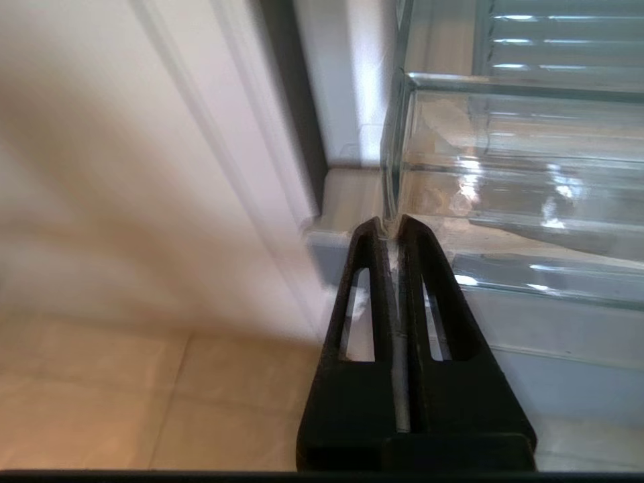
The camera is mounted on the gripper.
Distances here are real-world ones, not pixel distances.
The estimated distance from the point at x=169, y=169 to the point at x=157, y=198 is 76 mm.
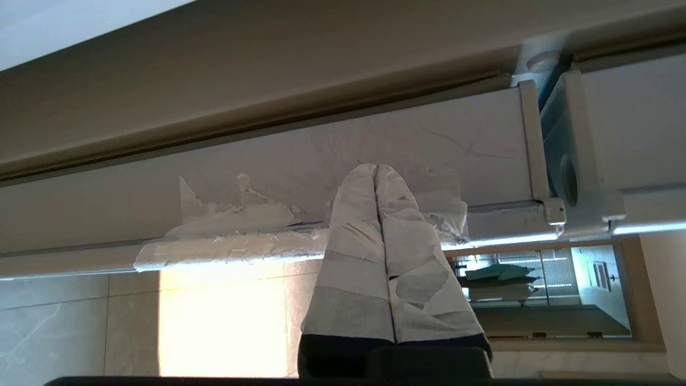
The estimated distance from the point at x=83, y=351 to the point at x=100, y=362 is 73 mm.
